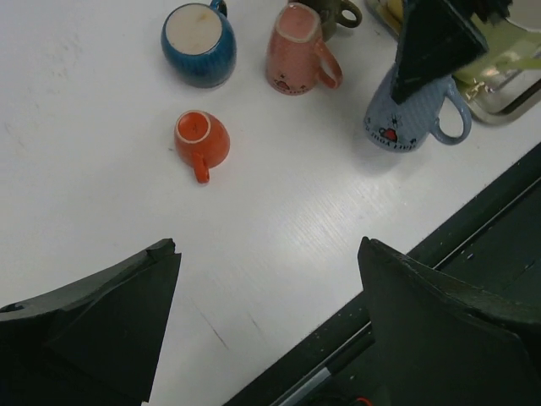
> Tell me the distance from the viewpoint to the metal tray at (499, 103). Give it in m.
Its depth is about 0.40 m.
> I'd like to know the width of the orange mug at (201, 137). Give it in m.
It's about 0.06 m across.
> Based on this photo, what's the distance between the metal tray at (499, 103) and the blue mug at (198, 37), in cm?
I get 37 cm.
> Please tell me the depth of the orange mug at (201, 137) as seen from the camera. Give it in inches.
I'd estimate 14 in.
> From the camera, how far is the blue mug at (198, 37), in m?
Looks like 0.36 m.
